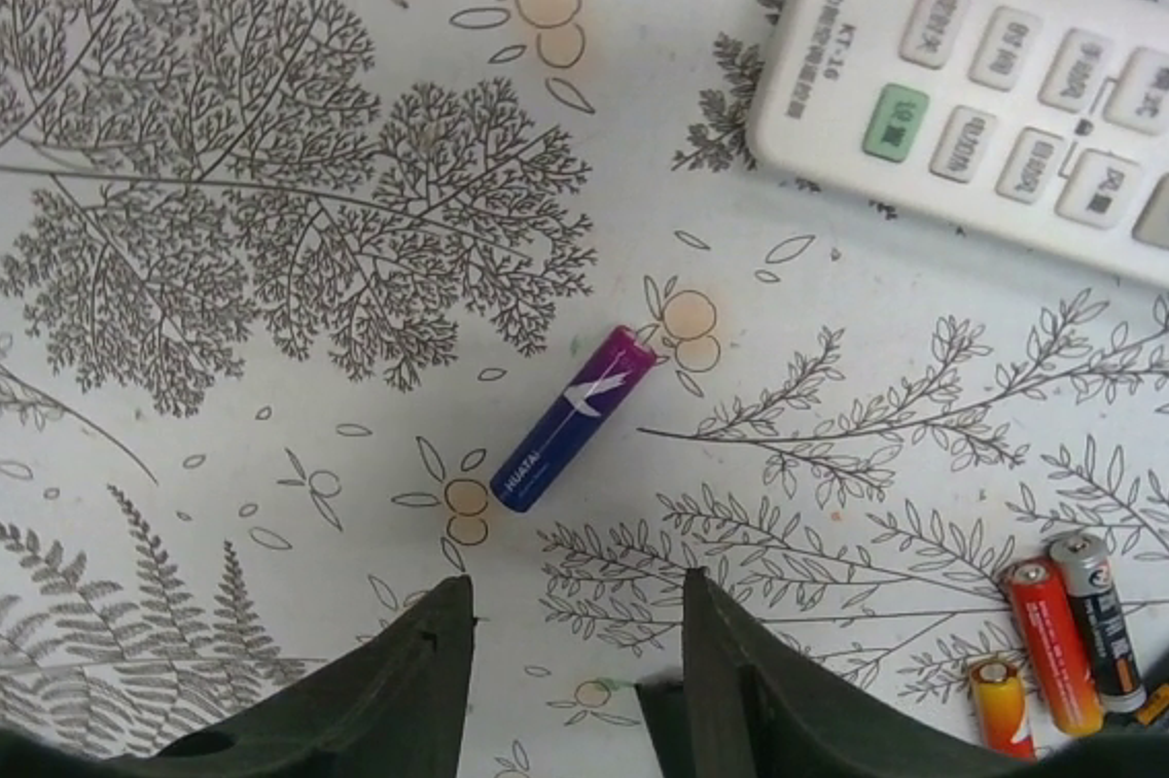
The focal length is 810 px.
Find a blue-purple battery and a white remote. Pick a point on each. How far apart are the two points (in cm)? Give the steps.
Blue-purple battery: pixel (573, 418), depth ≈ 15.8 cm
White remote: pixel (1017, 116), depth ≈ 12.0 cm
Difference in the image plane ≈ 7.9 cm
Depth difference = 15.8 - 12.0 = 3.8 cm
Distance = √(difference in the image plane² + depth difference²) = √(7.9² + 3.8²) = 8.8 cm
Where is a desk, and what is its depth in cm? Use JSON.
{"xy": [173, 507], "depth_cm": 18.3}
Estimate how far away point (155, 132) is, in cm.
14.9
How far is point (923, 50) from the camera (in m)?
0.117
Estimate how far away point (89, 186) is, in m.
0.154
